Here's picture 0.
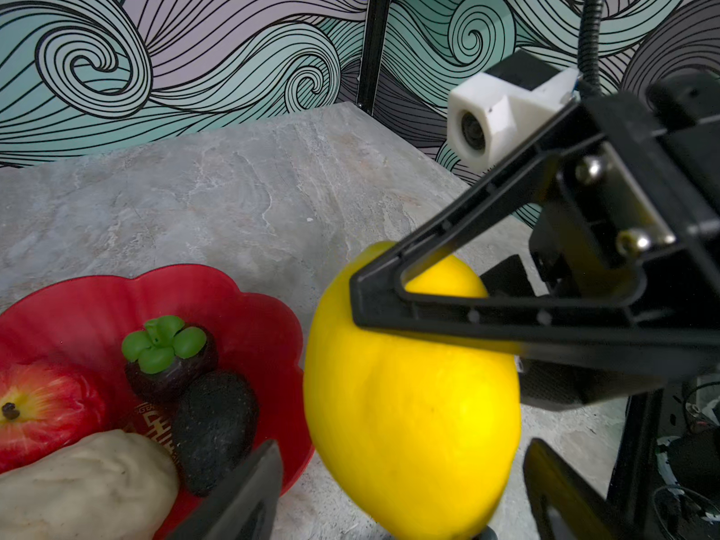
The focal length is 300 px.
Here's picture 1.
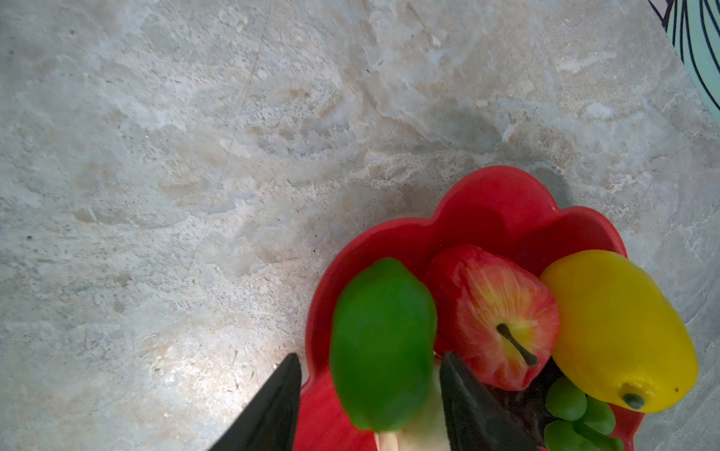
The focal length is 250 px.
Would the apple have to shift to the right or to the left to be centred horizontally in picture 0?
Right

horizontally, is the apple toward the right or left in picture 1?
Right

